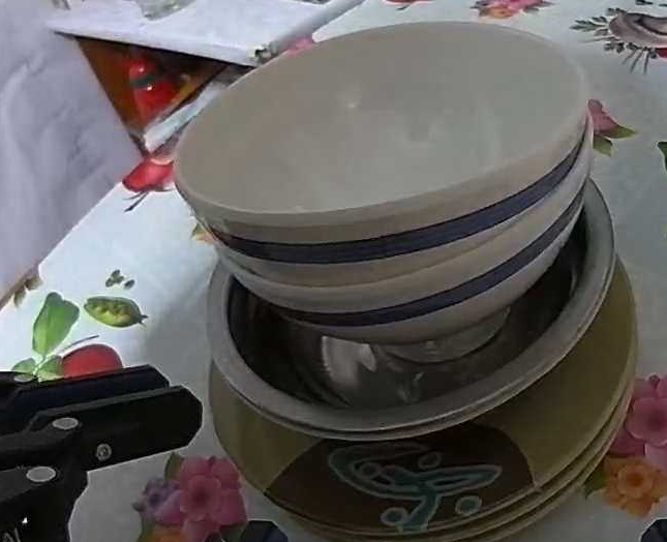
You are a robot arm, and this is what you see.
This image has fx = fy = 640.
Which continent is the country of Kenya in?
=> Kenya is in Africa.
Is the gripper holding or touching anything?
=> No, the gripper doesn't appear to be holding or touching anything.
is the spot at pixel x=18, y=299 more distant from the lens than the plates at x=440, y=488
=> yes
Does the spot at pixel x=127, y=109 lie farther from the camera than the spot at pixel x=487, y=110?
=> yes
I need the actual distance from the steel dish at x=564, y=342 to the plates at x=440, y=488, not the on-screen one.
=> 54 millimetres
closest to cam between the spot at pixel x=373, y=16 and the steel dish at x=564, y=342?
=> the steel dish at x=564, y=342
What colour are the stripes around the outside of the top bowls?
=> The stripes are dark blue.
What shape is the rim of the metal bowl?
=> Round.
